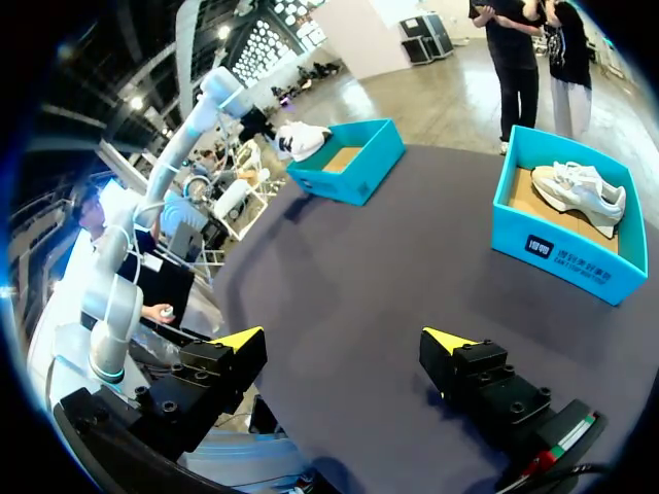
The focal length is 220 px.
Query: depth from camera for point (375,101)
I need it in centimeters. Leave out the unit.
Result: 319.0
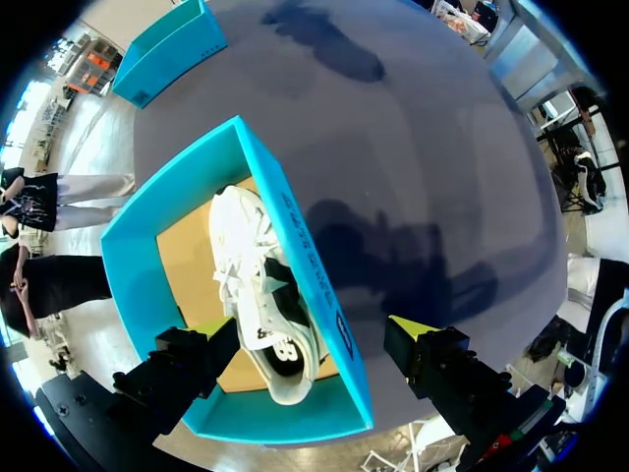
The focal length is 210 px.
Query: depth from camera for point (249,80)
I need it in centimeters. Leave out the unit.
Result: 31.3
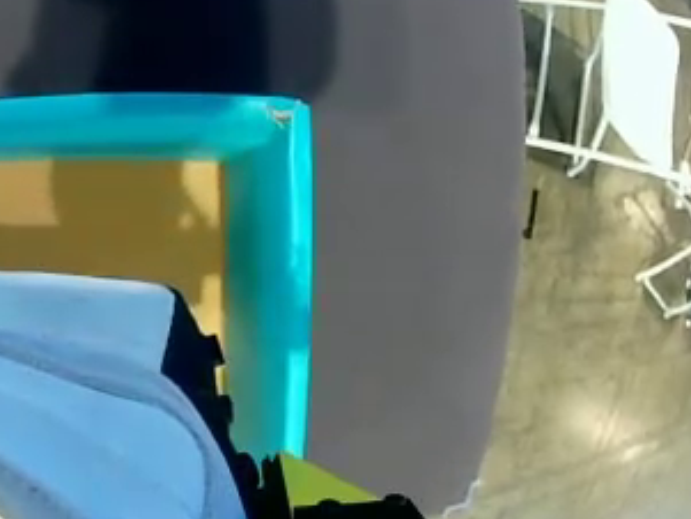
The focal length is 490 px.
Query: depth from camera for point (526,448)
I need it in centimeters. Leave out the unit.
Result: 163.3
